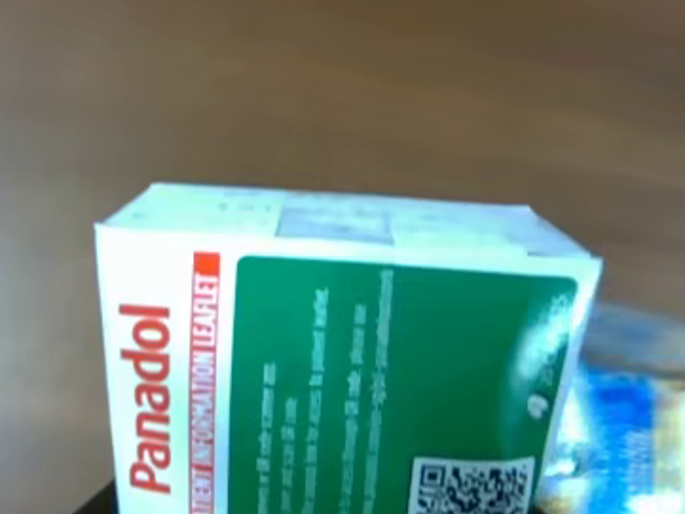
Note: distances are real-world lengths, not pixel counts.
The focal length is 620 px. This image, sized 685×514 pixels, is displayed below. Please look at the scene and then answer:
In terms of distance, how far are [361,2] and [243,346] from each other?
15.71 inches

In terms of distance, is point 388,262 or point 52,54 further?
point 52,54

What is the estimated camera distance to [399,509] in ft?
0.22

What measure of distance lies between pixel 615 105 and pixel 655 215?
8.4 cm

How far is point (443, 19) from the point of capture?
430 mm

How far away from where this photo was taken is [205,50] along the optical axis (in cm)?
38.1

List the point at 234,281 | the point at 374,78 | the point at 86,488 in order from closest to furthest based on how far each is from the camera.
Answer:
1. the point at 234,281
2. the point at 86,488
3. the point at 374,78

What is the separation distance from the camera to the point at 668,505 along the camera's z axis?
0.33m

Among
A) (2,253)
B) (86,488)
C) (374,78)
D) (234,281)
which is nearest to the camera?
(234,281)

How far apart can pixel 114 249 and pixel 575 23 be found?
0.47 metres

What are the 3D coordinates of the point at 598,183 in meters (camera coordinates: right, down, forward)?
(0.173, -0.050, 0.424)

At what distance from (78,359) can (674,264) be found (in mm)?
379

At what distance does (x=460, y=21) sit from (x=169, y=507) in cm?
42.4

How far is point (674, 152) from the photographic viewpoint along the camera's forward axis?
448mm

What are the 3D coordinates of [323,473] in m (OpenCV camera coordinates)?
(-0.002, 0.024, 0.067)

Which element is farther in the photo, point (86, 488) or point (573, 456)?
point (573, 456)

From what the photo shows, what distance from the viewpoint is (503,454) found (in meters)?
0.07

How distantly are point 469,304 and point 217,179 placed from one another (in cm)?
31.4

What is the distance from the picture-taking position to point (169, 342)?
63 mm

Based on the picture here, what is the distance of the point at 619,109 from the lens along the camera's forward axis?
446 mm

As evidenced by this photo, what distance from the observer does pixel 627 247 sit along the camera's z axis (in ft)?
1.36

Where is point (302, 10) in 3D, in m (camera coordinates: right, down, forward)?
(-0.027, -0.161, 0.406)

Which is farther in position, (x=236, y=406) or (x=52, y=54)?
(x=52, y=54)
